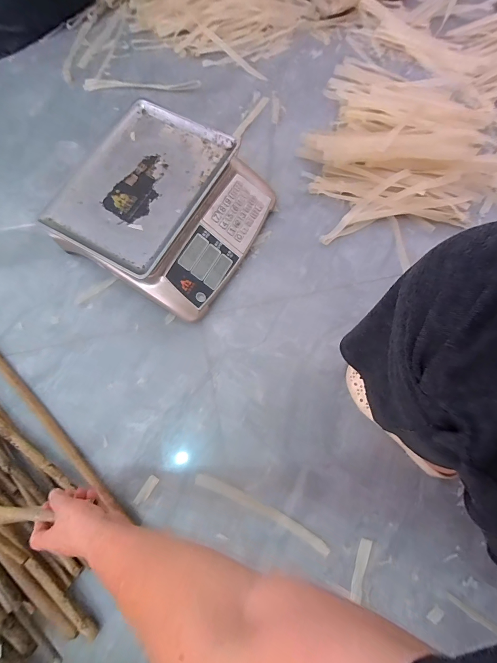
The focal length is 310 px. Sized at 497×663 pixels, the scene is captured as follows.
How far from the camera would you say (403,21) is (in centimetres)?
82.6

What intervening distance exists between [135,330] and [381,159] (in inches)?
24.54

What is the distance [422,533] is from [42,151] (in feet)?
3.647

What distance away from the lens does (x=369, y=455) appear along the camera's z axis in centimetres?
55.1

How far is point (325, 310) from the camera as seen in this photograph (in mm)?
624

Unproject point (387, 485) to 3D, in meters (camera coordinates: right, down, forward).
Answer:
(0.240, 0.266, 0.538)

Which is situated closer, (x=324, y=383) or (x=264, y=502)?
(x=264, y=502)

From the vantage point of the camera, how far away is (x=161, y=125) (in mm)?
631

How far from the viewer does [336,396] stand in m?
0.589

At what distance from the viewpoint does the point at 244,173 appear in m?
0.645

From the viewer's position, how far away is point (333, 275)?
0.650m

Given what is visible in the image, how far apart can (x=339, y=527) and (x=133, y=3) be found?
1.346 meters

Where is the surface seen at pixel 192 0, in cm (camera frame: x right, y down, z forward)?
(-14.7, -86.1, 81.4)

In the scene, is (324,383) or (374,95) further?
(374,95)

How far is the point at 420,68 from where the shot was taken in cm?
81.8

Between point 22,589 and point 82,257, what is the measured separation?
0.574 m

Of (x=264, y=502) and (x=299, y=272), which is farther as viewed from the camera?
(x=299, y=272)

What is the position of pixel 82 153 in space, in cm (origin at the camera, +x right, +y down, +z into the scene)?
(-39.8, -42.7, 74.8)

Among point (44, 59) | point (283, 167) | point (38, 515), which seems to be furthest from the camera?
point (44, 59)

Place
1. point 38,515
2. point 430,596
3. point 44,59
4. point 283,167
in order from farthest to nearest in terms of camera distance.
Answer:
1. point 44,59
2. point 283,167
3. point 430,596
4. point 38,515

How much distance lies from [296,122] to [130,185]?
17.68 inches

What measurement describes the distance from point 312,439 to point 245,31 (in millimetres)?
1042

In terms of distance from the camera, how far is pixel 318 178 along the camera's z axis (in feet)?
2.326
